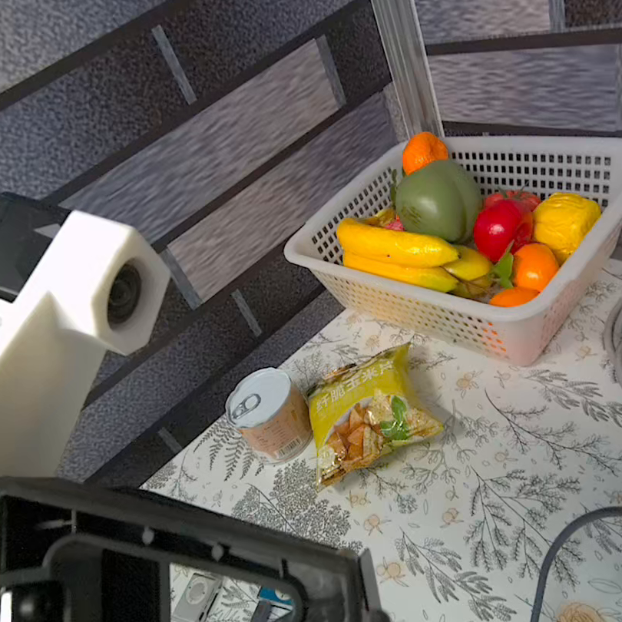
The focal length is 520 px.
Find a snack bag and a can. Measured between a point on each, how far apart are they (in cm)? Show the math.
Snack bag: pixel (367, 417), depth ≈ 48.6 cm
Can: pixel (269, 413), depth ≈ 51.1 cm
Gap across the image ≈ 9.5 cm
Depth gap = 51.1 - 48.6 = 2.5 cm
Straight-line distance = √(gap across the image² + depth gap²) = √(9.5² + 2.5²) = 9.8 cm
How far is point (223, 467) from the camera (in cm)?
57.1
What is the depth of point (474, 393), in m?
0.52
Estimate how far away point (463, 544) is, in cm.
41.6
